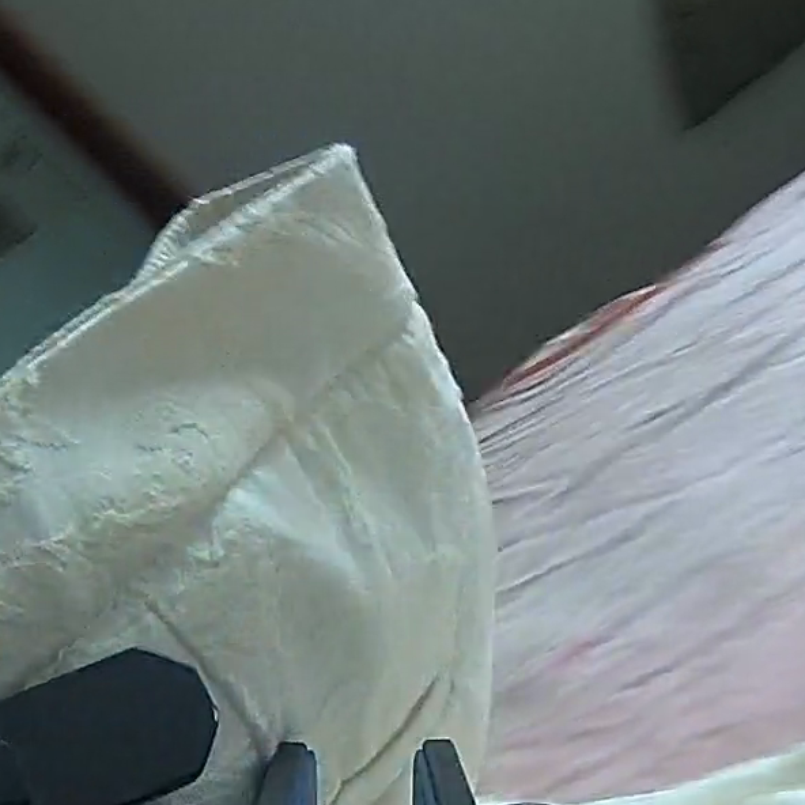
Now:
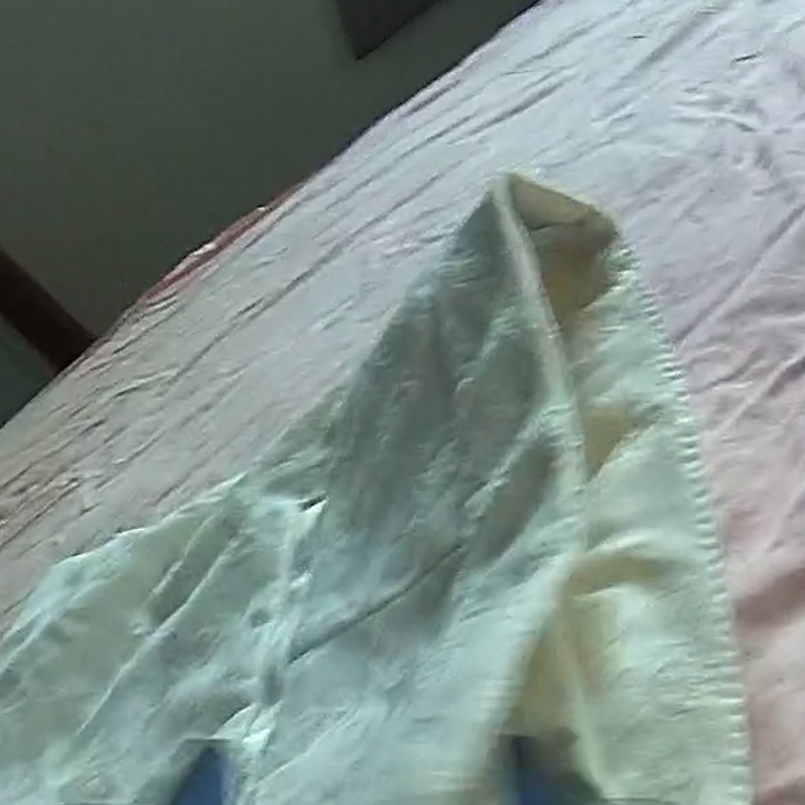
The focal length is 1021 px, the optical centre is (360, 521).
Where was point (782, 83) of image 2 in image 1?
out of view
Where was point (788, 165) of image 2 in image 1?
out of view
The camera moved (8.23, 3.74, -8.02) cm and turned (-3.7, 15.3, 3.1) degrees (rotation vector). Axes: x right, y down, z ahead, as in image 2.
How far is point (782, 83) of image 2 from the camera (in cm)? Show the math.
In image 1: out of view, so can't triangulate
Depth ≈ 35.2 cm
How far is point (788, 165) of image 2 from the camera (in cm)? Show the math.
In image 1: out of view, so can't triangulate
Depth ≈ 30.9 cm
